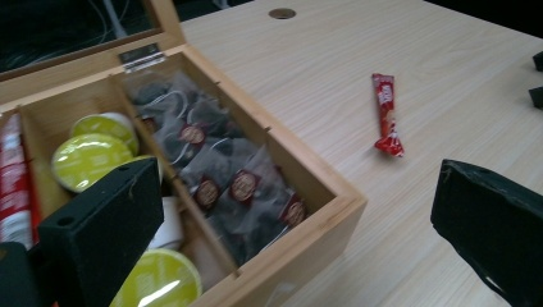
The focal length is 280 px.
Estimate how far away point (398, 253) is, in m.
0.205
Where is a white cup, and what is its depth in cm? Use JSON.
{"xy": [168, 236], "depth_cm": 17.5}
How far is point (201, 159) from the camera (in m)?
0.189
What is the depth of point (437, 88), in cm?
34.4
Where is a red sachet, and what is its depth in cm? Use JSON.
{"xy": [389, 143], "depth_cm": 25.7}
